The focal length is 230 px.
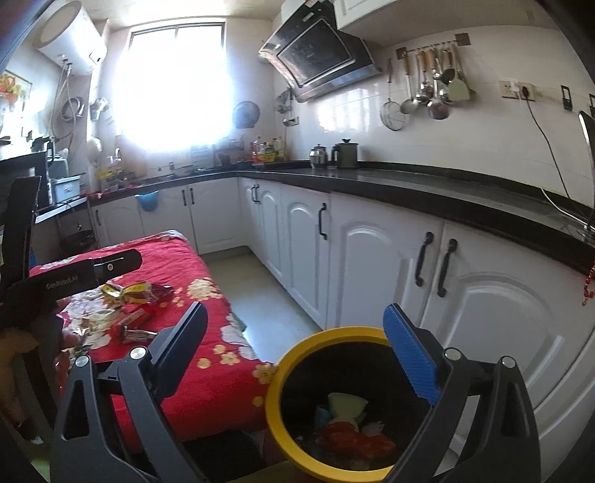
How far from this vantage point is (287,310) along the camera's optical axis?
1.23 metres

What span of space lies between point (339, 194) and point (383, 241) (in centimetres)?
20.8

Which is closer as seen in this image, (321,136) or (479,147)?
(479,147)

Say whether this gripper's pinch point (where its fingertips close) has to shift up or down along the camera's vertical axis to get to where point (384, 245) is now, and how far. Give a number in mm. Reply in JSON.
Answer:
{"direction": "up", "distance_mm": 31}

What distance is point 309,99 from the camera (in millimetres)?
1581

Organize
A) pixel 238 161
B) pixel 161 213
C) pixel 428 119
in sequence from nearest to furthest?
1. pixel 428 119
2. pixel 161 213
3. pixel 238 161

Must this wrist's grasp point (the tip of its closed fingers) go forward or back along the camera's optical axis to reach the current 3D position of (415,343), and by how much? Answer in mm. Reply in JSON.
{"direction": "back", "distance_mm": 54}

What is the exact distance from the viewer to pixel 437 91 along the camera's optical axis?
692 millimetres

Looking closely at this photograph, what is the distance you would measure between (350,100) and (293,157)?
0.88m

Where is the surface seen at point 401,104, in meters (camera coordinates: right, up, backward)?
(0.525, 0.697, -0.897)

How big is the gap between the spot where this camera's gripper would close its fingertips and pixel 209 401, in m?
0.19

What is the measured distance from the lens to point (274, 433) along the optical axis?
196mm

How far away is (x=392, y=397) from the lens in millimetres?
348

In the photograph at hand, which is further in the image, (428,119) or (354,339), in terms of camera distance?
(428,119)

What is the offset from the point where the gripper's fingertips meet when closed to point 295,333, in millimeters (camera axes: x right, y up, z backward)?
(-4, -403, -935)

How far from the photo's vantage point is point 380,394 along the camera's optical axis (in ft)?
1.23

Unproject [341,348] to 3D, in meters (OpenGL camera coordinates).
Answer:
(0.081, -0.185, -0.367)

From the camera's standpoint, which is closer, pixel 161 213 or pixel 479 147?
pixel 479 147

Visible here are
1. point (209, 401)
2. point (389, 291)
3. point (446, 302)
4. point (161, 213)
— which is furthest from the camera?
point (161, 213)

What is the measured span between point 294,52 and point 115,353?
5.868 feet

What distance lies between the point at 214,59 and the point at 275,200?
202.7 centimetres

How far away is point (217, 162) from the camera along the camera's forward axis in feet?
6.86

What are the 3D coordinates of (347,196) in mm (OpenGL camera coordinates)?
(149, 136, -634)

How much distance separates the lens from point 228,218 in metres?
1.81

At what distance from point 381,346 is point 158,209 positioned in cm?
172.8

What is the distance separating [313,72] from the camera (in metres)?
1.26

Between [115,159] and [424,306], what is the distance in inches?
87.98
